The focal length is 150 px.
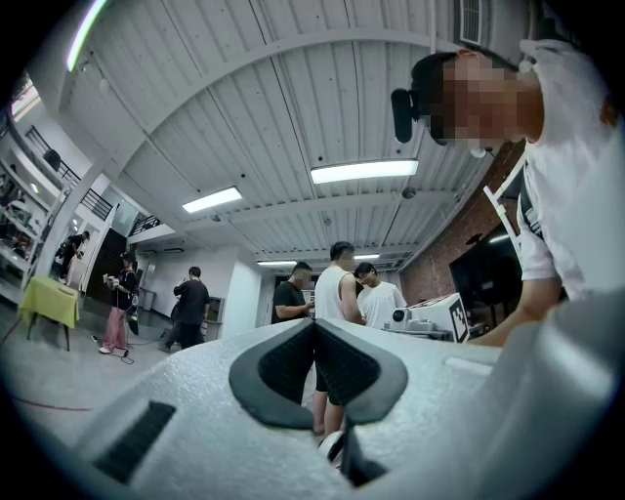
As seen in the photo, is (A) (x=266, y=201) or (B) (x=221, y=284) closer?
(A) (x=266, y=201)

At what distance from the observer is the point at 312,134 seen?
4.663 ft

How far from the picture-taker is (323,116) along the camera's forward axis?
4.053 feet

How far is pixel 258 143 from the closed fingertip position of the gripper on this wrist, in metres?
2.003

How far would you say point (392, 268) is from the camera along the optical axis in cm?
460.8

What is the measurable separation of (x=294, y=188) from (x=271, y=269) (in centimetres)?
341.7

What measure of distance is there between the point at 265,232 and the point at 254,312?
2.584 metres

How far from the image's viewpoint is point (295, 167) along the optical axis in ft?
5.988

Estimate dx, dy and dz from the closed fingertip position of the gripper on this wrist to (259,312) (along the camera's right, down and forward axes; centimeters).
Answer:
(-174.2, 204.0, 427.0)

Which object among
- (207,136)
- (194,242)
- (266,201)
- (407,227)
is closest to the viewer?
(207,136)

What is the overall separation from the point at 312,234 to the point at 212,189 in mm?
2239

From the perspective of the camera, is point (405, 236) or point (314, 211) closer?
point (314, 211)

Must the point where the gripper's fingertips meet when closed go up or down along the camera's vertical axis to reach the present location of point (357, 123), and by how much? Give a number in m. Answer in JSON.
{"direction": "up", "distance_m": 1.388}

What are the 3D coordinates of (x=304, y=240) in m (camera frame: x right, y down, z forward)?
(-0.222, -0.167, 3.684)

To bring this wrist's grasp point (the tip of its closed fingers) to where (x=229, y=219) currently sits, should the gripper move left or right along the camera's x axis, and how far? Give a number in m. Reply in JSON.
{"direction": "left", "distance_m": 1.613}

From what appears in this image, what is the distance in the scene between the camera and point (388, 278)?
463.3cm

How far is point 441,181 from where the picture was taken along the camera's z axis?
1.790 meters

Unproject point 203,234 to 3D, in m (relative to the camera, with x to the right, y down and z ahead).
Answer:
(-2.885, -0.330, 3.363)

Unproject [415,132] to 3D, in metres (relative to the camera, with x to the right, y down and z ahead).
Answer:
(1.186, -1.335, 1.237)

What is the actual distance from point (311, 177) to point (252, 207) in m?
1.259

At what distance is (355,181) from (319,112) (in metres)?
1.060

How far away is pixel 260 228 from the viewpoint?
10.420 ft

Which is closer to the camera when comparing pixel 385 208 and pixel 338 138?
pixel 338 138

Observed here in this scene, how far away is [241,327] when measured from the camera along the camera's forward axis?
3.580 metres

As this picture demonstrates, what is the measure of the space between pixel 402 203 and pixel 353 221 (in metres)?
1.006

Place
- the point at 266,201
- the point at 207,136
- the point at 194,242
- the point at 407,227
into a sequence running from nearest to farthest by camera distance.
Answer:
1. the point at 207,136
2. the point at 266,201
3. the point at 407,227
4. the point at 194,242

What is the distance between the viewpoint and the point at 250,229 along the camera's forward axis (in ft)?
10.663
